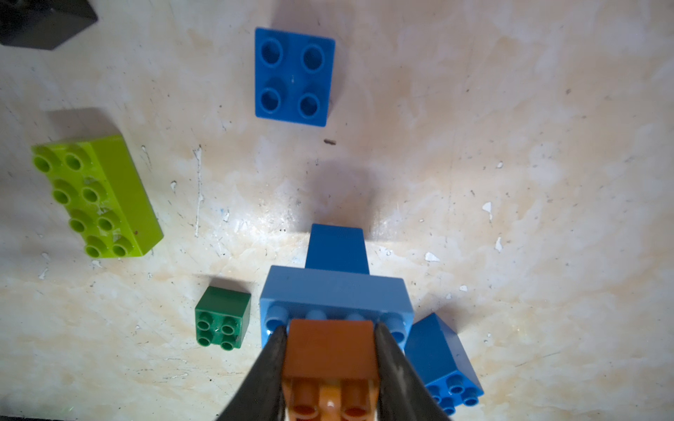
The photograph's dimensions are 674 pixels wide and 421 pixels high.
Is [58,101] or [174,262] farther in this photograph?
[174,262]

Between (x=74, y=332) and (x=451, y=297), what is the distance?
0.308 meters

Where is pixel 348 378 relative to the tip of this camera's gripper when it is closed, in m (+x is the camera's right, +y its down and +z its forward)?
(0.005, 0.001, -0.021)

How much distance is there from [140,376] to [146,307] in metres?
0.094

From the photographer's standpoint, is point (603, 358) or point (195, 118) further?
point (603, 358)

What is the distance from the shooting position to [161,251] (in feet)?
0.530

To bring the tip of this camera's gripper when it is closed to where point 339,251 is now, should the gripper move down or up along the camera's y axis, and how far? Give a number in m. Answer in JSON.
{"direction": "up", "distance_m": 0.026}

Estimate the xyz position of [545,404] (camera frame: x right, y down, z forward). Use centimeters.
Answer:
(19.7, 17.2, 21.5)

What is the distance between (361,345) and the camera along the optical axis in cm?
8.1

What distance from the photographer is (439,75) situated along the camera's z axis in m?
0.112

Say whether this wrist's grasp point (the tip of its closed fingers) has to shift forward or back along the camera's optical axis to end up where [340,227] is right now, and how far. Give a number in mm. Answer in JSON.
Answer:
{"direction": "forward", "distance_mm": 52}

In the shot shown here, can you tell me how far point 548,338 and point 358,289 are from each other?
0.601ft

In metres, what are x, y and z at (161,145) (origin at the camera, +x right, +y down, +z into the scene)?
(-0.093, -0.030, 0.131)

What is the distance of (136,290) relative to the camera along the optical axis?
0.584 ft

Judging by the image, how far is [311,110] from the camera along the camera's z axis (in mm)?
101

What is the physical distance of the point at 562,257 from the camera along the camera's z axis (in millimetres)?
150

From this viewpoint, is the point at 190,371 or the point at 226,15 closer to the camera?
the point at 226,15

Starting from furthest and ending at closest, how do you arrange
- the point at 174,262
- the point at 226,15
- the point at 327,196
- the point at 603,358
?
the point at 603,358 > the point at 174,262 > the point at 327,196 > the point at 226,15

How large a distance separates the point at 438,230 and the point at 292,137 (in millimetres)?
102

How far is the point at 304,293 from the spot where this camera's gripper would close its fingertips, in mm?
19

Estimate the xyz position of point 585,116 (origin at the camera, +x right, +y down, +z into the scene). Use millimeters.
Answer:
(127, -40, 116)

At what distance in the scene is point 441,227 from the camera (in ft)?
0.476

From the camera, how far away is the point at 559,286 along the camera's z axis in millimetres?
160

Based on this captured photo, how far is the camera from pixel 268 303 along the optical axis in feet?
0.327

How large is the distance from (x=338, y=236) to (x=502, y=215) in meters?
0.098

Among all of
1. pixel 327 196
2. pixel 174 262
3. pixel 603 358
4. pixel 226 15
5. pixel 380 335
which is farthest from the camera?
pixel 603 358

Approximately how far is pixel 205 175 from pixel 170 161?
2.0cm
